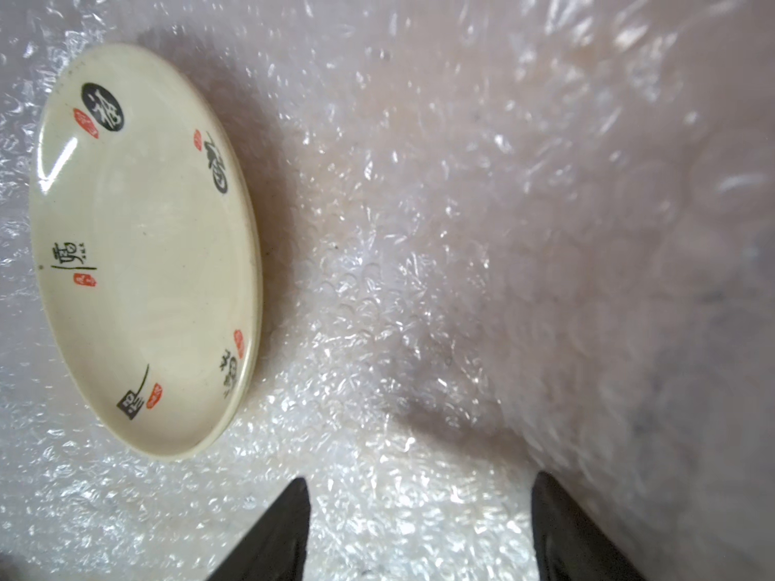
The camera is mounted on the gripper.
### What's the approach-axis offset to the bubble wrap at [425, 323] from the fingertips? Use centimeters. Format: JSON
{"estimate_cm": 3.0}

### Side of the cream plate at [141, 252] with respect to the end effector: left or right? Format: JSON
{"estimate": "left"}

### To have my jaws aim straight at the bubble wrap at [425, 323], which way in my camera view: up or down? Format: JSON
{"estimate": "up"}

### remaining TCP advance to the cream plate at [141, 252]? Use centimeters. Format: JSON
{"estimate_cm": 9.0}

